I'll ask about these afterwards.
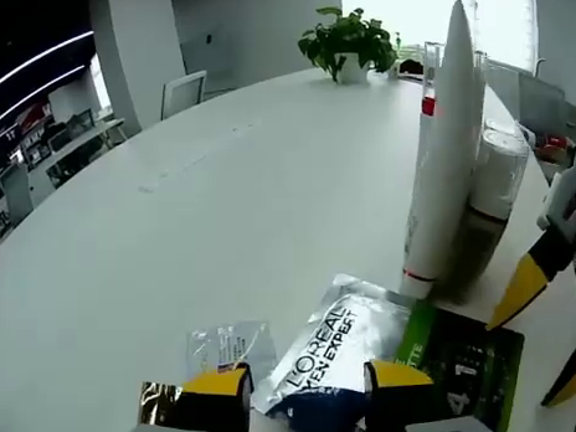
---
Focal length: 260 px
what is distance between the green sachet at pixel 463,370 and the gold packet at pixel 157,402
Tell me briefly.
Roughly 20.6 cm in a straight line.
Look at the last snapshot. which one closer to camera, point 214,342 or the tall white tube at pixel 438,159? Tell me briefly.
the tall white tube at pixel 438,159
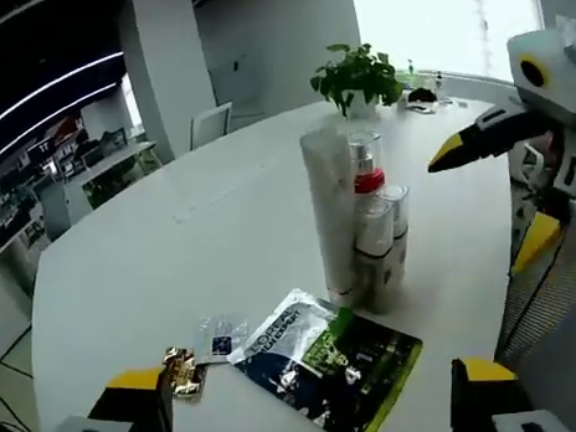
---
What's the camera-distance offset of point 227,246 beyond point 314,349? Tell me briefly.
18.6 cm farther.
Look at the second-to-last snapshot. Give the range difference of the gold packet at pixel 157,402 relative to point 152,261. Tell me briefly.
-12.0 cm.
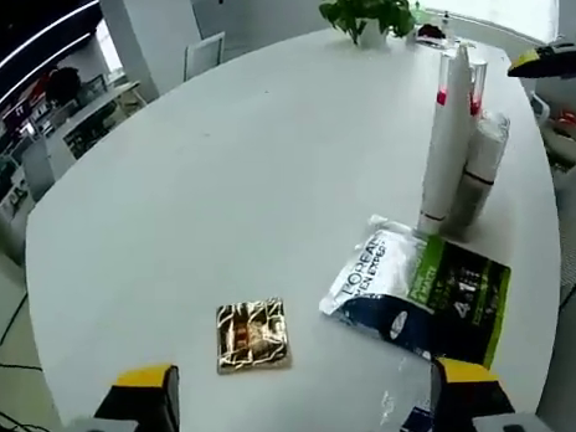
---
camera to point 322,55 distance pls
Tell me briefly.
Roughly 79.4 cm.
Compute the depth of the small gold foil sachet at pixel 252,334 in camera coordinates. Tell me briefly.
I'd estimate 20.3 cm.
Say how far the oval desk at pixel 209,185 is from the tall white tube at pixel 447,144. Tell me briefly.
Looks like 30.2 cm.
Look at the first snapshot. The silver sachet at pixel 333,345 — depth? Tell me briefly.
15.2 cm, roughly.
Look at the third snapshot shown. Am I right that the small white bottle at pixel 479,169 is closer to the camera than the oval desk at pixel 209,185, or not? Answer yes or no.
yes
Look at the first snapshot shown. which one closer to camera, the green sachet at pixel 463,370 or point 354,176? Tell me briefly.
Should be the green sachet at pixel 463,370.
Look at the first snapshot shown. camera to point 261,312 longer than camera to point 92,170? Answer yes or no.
no
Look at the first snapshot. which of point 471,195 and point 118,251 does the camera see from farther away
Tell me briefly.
Point 118,251 is the farther one.
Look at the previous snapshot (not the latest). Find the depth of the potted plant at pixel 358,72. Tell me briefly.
The depth is 88.7 cm.
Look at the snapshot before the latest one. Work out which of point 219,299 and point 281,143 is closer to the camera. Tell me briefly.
Point 219,299 is nearer the lens.
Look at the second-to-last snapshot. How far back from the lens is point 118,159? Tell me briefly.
Approximately 210.5 cm.
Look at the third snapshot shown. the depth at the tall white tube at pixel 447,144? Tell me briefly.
About 15.5 cm from the camera.
